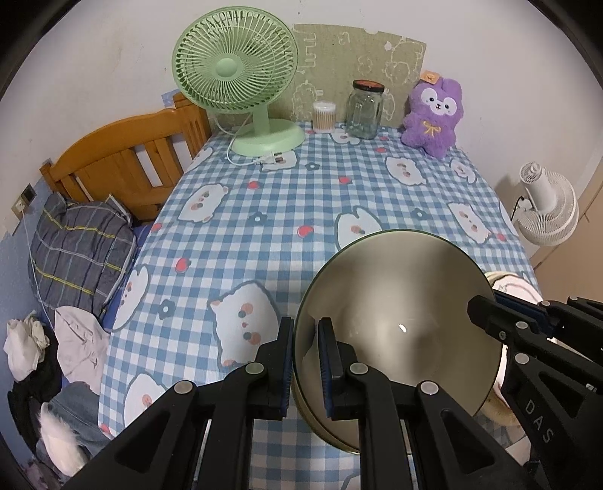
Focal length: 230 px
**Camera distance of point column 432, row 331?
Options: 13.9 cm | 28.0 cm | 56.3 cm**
13.9 cm

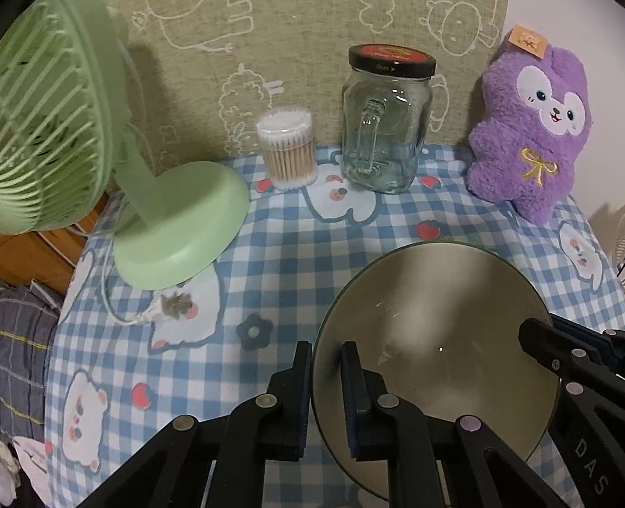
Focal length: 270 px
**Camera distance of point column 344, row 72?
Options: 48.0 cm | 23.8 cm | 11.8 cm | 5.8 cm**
23.8 cm

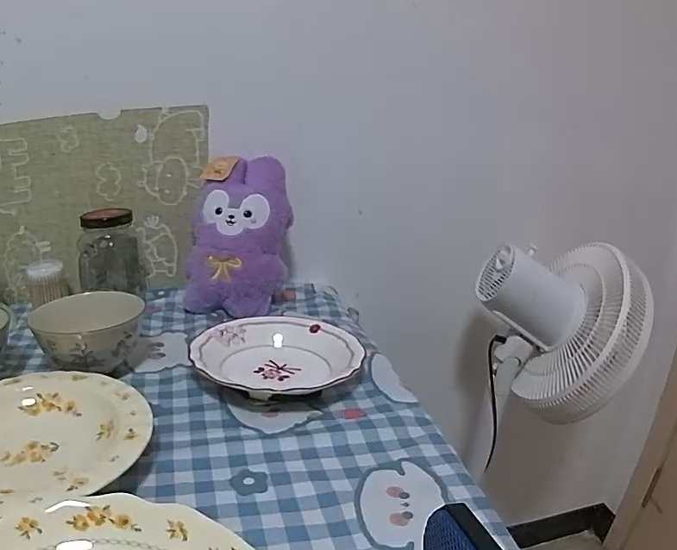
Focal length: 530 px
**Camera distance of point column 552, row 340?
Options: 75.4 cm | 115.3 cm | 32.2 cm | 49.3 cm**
75.4 cm

